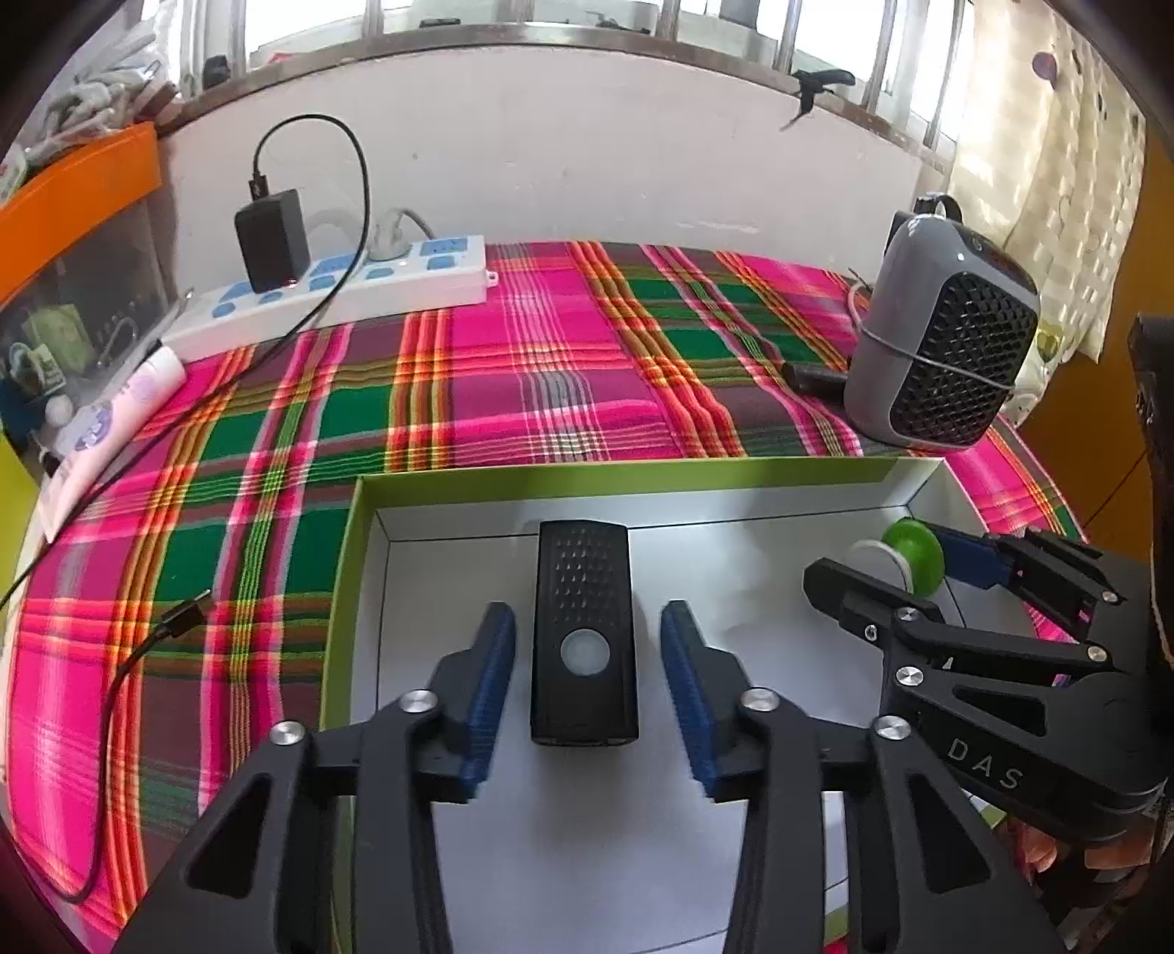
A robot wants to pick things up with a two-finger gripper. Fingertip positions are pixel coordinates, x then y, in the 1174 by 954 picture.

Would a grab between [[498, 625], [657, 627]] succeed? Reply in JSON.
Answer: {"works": true}

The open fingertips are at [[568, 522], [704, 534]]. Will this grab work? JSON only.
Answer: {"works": false, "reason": "slips"}

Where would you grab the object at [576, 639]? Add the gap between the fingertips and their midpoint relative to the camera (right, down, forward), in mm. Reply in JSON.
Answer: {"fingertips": [[497, 639], [660, 644]], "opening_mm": 49, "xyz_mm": [-2, 43, 129]}

